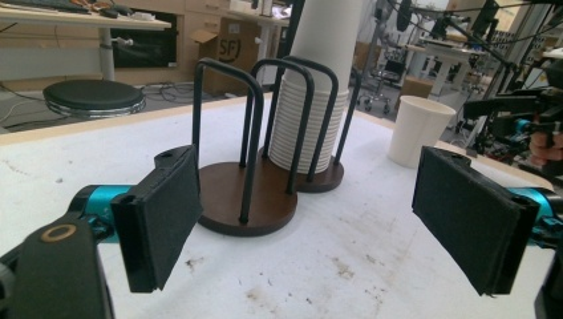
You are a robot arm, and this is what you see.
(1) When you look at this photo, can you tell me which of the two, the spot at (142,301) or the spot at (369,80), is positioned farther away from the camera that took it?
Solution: spot at (369,80)
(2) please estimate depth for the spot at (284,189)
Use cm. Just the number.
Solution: 29.4
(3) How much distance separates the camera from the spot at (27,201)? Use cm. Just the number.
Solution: 23.2
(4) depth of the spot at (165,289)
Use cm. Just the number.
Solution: 18.5
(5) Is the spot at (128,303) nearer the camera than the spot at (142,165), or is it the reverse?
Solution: spot at (128,303)
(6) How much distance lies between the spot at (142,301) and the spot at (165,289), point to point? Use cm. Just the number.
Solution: 1.4
